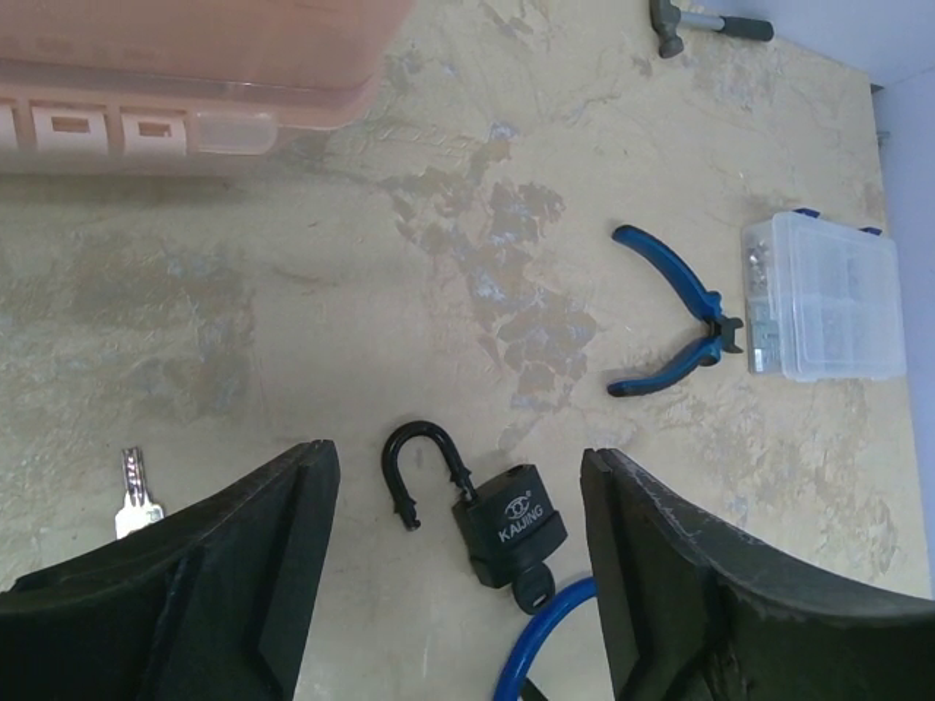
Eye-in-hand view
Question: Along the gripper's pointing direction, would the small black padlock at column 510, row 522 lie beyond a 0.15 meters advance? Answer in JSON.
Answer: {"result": false}

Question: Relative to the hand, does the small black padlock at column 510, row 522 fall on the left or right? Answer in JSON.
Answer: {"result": "right"}

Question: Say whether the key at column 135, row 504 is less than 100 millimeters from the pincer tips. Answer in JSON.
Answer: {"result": false}

